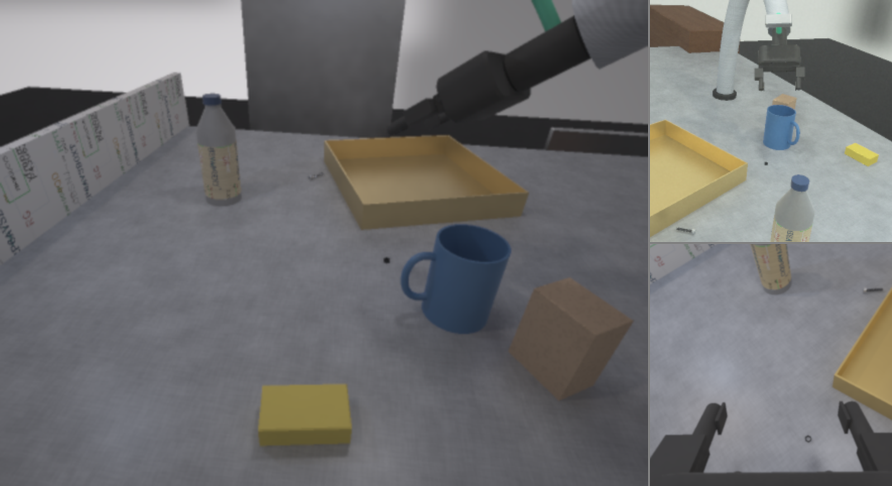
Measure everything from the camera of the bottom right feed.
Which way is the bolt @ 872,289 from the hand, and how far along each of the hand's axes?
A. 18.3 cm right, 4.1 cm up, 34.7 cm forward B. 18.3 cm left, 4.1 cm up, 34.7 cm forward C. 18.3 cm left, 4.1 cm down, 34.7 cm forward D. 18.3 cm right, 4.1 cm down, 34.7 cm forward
A.
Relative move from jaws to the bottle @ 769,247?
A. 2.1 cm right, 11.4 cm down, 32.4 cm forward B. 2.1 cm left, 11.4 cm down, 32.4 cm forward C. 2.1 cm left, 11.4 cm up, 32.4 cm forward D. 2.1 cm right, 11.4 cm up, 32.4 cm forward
C.
